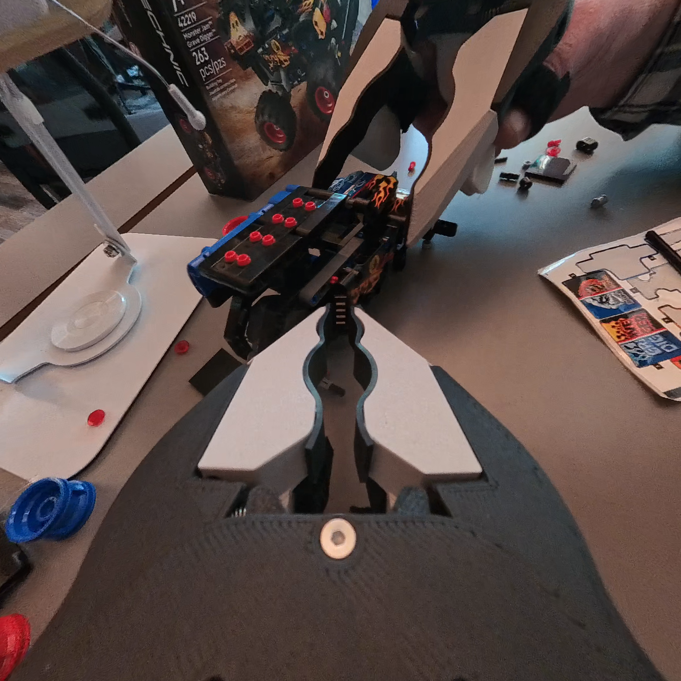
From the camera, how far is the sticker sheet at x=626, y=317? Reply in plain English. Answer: I'd estimate 17 centimeters.
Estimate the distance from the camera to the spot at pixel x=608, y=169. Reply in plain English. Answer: 25 centimeters.
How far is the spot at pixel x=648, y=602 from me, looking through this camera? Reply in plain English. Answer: Approximately 11 centimeters.
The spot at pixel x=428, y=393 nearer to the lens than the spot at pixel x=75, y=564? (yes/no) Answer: yes
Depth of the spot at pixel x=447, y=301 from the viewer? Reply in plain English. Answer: Estimated at 20 centimeters.
